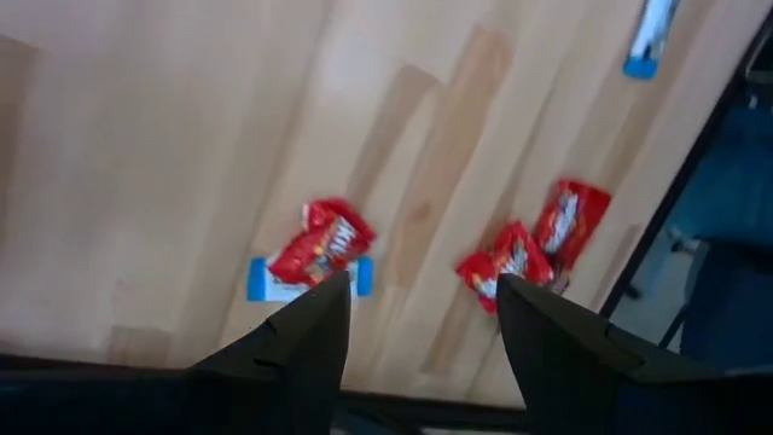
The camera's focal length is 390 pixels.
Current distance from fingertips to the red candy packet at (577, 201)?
29.5 cm
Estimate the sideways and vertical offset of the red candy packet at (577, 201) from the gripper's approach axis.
right by 16.0 cm and down by 4.8 cm
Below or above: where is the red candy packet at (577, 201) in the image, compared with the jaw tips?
above
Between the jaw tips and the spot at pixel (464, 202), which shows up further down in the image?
the jaw tips
